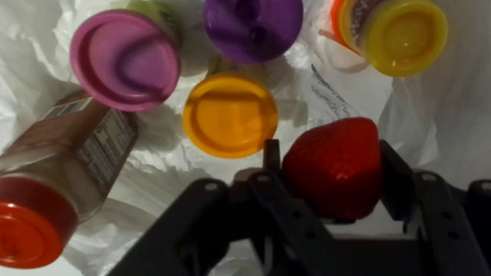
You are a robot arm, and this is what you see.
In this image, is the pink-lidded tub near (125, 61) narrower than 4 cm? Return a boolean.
False
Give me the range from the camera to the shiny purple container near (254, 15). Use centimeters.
Around 14.7 cm.
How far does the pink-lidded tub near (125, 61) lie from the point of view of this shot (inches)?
About 6.5 in from the camera.
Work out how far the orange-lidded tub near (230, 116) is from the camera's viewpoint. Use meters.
It's about 0.180 m away.
